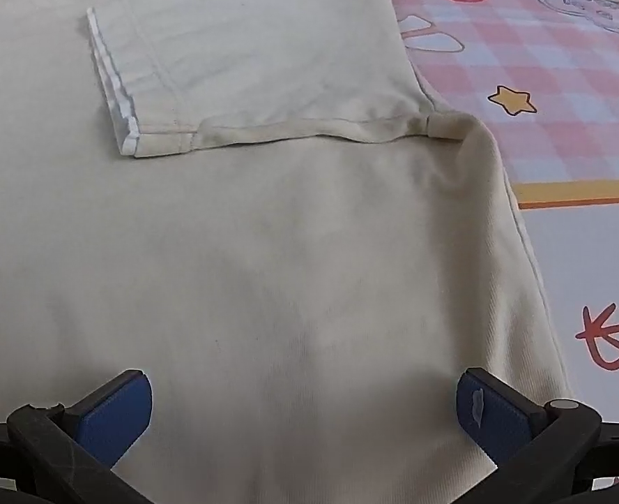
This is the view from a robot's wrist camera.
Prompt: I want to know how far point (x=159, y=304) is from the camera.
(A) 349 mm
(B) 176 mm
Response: (B)

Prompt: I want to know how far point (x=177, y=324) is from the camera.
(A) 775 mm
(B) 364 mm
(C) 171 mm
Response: (C)

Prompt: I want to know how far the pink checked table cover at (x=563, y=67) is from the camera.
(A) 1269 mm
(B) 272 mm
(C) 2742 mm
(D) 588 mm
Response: (B)

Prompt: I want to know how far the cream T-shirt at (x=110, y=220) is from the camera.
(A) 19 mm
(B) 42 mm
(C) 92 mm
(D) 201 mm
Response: (D)

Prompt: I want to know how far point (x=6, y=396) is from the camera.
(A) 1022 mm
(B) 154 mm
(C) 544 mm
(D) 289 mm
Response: (B)

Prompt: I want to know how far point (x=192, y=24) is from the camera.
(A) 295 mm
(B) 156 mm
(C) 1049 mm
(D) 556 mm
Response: (A)

